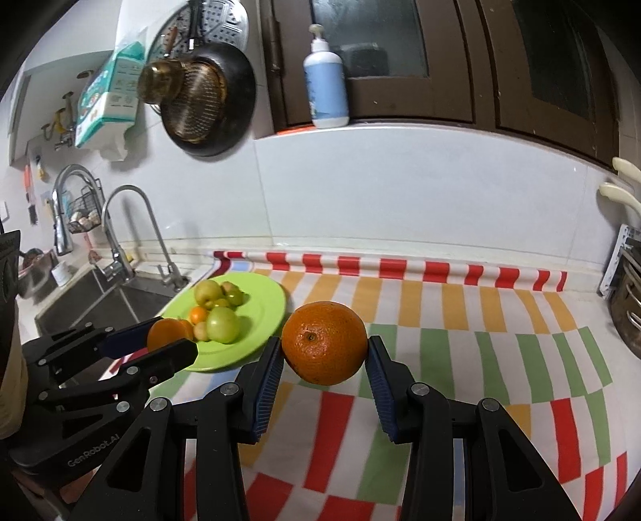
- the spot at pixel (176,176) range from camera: 0.44 metres
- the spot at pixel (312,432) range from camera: 0.21 metres
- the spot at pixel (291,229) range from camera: 0.44 metres
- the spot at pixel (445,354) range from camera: 0.27 metres
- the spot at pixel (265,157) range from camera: 0.38 metres
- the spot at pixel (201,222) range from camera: 0.50 metres
